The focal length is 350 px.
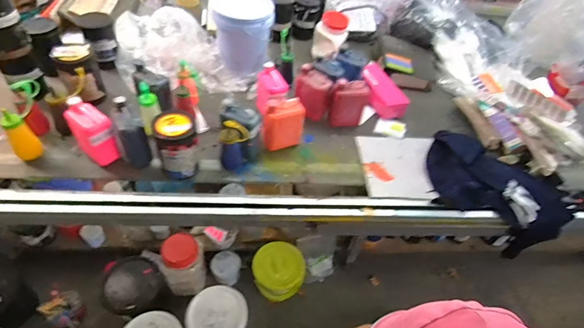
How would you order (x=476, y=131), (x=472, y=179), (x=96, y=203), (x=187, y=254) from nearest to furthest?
(x=96, y=203)
(x=472, y=179)
(x=476, y=131)
(x=187, y=254)

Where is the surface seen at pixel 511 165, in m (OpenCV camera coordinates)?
(0.627, 0.003, 0.997)

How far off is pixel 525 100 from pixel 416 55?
41.2cm

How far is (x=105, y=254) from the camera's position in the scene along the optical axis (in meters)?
1.43

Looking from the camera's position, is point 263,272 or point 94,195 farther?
point 263,272

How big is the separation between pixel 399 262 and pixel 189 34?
127.1 cm

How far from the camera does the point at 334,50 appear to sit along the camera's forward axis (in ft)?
4.24

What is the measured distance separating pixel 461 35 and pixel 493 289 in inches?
44.47

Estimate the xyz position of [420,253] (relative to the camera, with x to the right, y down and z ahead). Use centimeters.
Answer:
(57.0, 39.6, 155.2)

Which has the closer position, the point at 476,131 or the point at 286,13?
the point at 476,131

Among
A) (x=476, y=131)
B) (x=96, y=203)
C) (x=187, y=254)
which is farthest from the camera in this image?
(x=187, y=254)

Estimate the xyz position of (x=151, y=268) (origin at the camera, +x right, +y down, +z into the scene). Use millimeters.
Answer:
(-531, 396, 1314)

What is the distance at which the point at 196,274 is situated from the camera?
1.44m

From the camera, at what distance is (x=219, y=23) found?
1110 millimetres

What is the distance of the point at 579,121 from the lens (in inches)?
47.65

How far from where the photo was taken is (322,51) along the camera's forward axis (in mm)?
1374

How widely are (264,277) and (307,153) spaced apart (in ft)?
1.96

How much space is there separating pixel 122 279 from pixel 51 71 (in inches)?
31.50

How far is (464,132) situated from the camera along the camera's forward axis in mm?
1197

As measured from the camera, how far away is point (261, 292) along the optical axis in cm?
137.0

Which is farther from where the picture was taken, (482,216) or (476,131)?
(476,131)

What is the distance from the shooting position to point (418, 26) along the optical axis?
4.409 feet

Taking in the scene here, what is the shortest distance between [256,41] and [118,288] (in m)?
1.06
